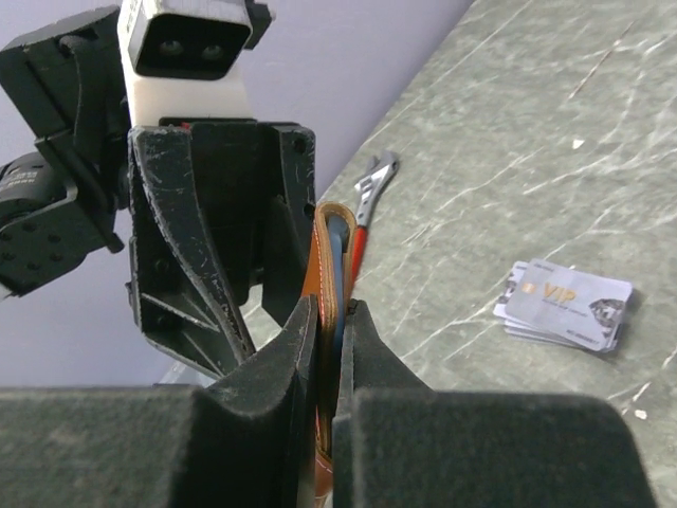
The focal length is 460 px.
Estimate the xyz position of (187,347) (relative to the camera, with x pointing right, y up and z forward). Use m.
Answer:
(-0.070, -0.043, 0.215)

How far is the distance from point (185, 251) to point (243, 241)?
5.3 cm

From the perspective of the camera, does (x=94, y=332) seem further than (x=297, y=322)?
Yes

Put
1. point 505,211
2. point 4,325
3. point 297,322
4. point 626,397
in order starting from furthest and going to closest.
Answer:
1. point 4,325
2. point 505,211
3. point 626,397
4. point 297,322

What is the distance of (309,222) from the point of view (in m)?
0.22

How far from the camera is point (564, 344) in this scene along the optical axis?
1.177 ft

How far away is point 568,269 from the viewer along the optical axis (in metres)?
0.37

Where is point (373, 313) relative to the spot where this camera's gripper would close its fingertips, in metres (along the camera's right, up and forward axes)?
(0.041, -0.050, 0.374)

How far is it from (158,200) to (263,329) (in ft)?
1.52

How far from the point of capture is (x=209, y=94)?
214mm

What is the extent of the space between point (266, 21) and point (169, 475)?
200 millimetres

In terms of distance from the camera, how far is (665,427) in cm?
29.3

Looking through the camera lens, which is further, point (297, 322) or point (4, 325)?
point (4, 325)

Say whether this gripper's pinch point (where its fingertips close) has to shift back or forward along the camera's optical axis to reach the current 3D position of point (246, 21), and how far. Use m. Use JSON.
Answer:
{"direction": "forward", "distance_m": 0.038}

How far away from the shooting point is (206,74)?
0.21 m

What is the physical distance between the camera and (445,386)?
418mm

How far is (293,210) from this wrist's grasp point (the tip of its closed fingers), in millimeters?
84

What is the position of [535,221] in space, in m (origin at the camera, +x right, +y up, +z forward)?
(0.190, 0.031, 0.434)

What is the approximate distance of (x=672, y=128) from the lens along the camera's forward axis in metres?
0.38

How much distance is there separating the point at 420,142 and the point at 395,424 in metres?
0.61

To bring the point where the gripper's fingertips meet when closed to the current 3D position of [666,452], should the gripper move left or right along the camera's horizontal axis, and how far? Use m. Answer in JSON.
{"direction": "right", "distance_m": 0.212}

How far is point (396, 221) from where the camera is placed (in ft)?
1.88

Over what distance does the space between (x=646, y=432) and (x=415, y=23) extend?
2.068ft

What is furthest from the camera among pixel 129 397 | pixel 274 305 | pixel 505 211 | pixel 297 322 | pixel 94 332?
pixel 94 332

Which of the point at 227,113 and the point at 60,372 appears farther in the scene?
the point at 60,372

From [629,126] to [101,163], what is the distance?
437mm

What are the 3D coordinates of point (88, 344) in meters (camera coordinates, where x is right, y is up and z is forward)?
(-0.375, -0.136, 0.698)
